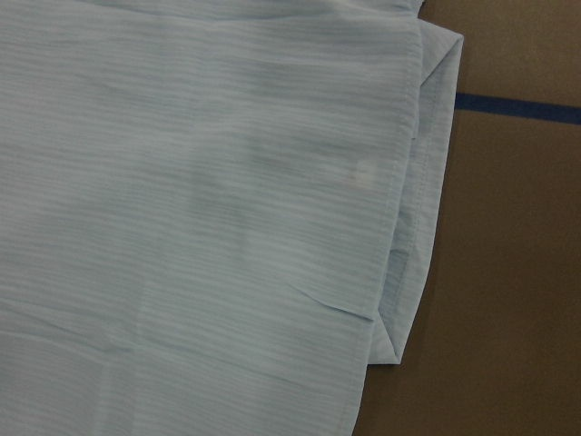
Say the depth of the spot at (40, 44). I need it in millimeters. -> 314 mm.
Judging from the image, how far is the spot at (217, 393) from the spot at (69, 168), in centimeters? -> 19.1 cm.
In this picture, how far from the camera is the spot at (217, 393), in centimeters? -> 27.7 cm.
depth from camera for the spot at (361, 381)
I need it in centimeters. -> 25.8 cm.
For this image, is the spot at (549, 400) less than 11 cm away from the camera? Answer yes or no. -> No.
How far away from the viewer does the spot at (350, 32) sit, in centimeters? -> 26.4 cm.
